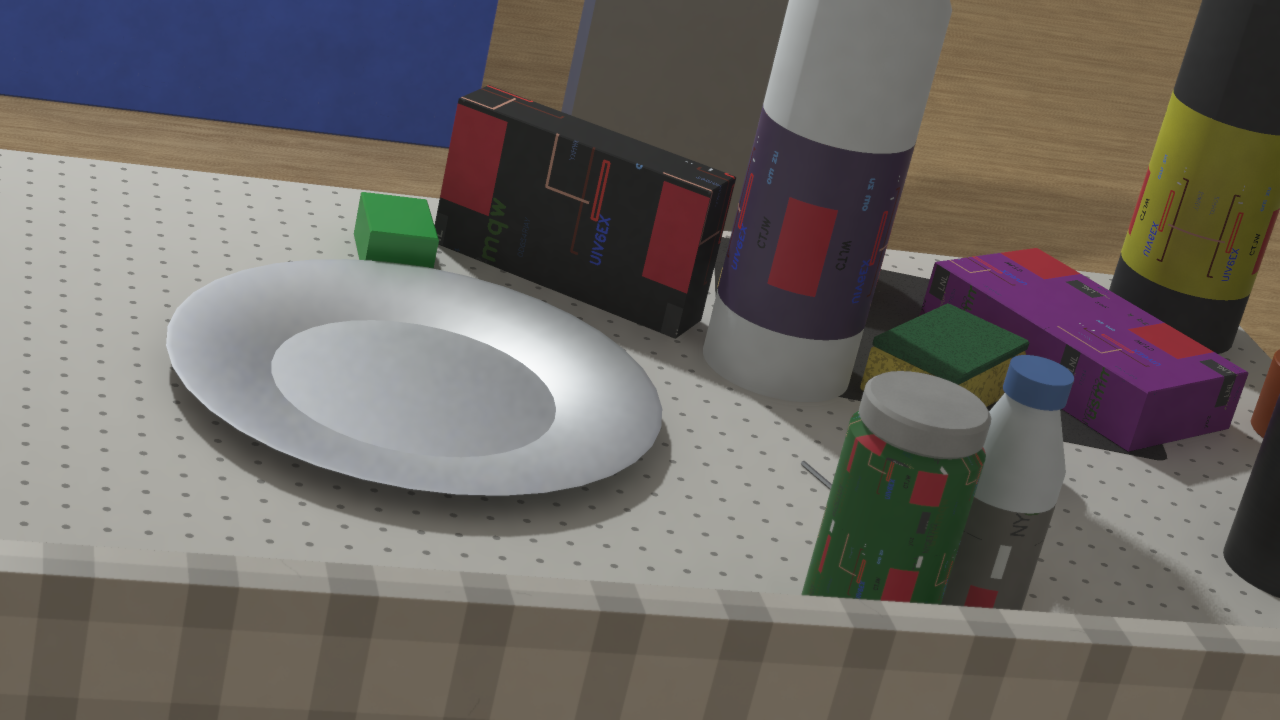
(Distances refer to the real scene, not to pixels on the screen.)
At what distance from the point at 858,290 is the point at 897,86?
0.12 meters

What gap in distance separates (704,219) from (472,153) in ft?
0.50

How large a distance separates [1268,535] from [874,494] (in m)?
0.33

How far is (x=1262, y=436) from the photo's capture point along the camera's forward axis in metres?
1.49

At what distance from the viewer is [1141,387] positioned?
4.653 feet

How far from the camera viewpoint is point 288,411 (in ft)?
4.08

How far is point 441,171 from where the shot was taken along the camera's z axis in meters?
3.52

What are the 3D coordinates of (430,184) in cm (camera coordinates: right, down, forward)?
(-29.7, -24.9, 346.7)

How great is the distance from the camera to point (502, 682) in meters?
0.87

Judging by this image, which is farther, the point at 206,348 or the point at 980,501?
the point at 206,348

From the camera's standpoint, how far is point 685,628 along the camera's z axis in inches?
34.41

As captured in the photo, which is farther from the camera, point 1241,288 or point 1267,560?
point 1241,288

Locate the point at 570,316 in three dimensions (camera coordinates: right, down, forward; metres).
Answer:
(-0.040, -0.025, 1.402)

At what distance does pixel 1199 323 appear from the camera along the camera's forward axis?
5.183ft

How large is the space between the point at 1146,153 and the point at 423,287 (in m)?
3.09

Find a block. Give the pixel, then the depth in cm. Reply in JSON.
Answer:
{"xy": [395, 230], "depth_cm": 142.3}

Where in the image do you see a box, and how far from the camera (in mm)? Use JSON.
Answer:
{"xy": [582, 210], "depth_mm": 1440}

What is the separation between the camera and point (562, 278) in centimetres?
146.0

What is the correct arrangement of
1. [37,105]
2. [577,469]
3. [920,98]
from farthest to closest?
[37,105]
[920,98]
[577,469]
